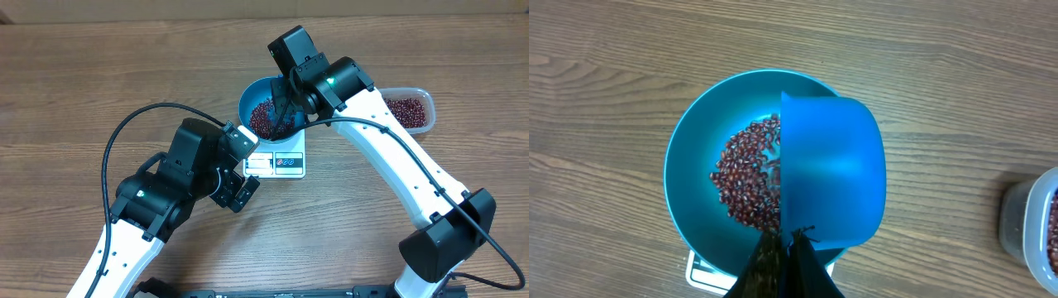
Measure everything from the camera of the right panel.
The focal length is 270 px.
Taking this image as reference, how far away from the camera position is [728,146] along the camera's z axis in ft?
0.886

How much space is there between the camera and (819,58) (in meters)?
0.321

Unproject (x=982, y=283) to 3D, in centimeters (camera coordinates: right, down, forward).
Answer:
(20.5, 14.6, 28.5)

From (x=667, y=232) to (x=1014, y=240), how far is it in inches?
14.32

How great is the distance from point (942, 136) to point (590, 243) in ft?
1.405

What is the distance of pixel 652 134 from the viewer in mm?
323

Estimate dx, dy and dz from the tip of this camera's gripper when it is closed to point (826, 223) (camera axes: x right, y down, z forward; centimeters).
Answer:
(1.4, -0.6, 1.0)

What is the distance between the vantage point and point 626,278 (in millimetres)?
307

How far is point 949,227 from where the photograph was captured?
0.293 meters

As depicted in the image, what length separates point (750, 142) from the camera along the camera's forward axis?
268mm

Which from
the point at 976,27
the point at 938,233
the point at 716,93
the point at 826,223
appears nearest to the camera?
the point at 826,223

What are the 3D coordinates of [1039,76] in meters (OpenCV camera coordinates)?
(0.284, -0.081, 0.304)

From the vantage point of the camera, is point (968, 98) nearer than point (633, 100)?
Yes

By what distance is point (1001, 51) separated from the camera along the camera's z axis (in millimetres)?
309

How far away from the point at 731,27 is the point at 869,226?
1.008 feet

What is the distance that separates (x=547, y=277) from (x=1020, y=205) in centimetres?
51.6

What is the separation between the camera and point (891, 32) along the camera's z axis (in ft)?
1.047

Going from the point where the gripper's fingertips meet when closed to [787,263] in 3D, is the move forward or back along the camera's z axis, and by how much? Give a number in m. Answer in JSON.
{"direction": "back", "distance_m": 0.022}

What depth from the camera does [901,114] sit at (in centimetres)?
30.9

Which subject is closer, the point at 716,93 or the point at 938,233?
the point at 716,93

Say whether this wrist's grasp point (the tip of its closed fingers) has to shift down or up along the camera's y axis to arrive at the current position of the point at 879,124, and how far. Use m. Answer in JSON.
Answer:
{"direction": "up", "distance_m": 0.062}

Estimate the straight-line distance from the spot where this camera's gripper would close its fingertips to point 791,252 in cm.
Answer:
1.9

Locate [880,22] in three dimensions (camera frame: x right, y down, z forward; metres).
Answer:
(0.107, -0.152, 0.321)

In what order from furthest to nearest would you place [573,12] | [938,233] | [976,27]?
[573,12] > [976,27] > [938,233]

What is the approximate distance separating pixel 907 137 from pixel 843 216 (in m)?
0.233

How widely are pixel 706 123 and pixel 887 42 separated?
229mm

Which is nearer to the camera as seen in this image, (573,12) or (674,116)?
(674,116)
